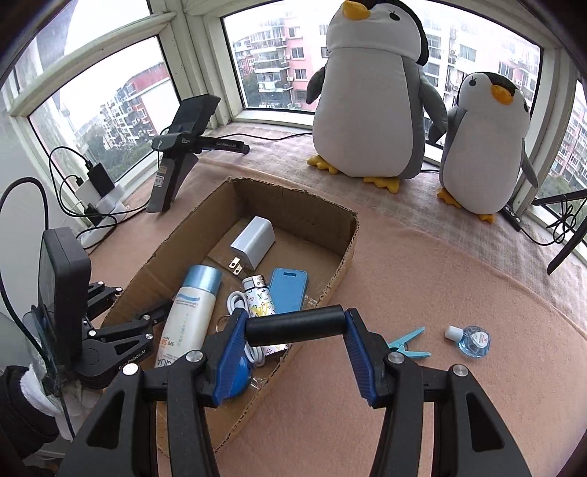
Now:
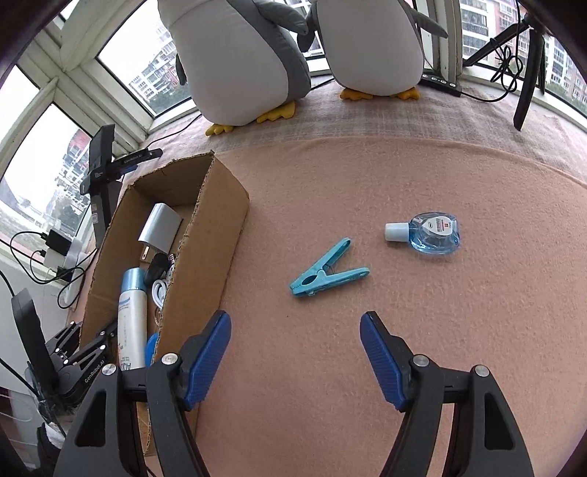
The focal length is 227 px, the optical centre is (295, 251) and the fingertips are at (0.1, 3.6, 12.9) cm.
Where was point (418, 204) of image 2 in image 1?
[469, 316]
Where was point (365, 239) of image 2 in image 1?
[432, 331]
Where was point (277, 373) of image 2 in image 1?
[338, 412]
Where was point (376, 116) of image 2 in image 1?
[460, 228]
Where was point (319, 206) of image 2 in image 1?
[407, 292]
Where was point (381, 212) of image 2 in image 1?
[446, 314]
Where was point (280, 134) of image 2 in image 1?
[383, 206]
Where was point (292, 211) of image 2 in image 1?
[386, 287]
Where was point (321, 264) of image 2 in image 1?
[403, 341]
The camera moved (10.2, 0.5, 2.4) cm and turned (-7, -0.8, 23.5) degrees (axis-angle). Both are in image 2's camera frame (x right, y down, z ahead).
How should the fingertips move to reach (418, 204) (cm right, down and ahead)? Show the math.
Same point in image 1: (469, 316)
Lens distortion: too large to triangulate
Depth ≈ 16.1 cm
Right of the camera ≈ 9.9 cm
Down from the camera ≈ -3.8 cm
From the fingertips = (right, down, depth) - fingertips = (9.9, -3.8, 16.1) - (0.1, 3.6, 12.9) = (9.8, -7.4, 3.2) cm
If I closed now, would that point be between the fingertips? no
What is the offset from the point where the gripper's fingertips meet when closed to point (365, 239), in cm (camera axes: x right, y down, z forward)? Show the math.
Same point in image 1: (432, 331)
Lens distortion: too large to triangulate
Depth ≈ 16.6 cm
Right of the camera ≈ 5.3 cm
Down from the camera ≈ -0.9 cm
From the fingertips = (right, down, depth) - fingertips = (5.3, -0.9, 16.6) - (0.1, 3.6, 12.9) = (5.2, -4.5, 3.7) cm
If I closed now, would that point be between the fingertips? no
